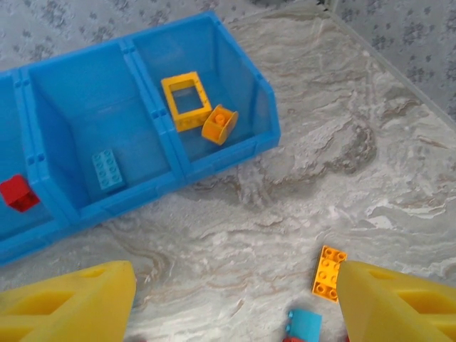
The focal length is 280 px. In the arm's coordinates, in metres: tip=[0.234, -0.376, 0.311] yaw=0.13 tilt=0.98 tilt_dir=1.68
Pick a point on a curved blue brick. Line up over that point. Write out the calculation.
Curved blue brick: at (304, 325)
Where the gripper would land: (228, 320)
Gap right in the image ~ 0.087 m
Gap up in the image ~ -0.006 m
Image right, in the arm's axes = (cos(yaw), sin(yaw)) = (cos(0.13), sin(0.13)) = (0.992, 0.130)
Image up, in the arm's axes = (-sin(yaw), cos(yaw)) = (-0.130, 0.992)
Move = gap right * image right + gap up * image up = 0.087 * (0.992, 0.130) + (-0.006) * (-0.130, 0.992) = (0.087, 0.005) m
Target = tip + move = (0.234, -0.376) + (0.087, 0.005) = (0.321, -0.371) m
Length of the move = sqrt(0.087**2 + 0.005**2) = 0.087 m
Lined up before the move (within 0.02 m)? 0.087 >= 0.02, so no
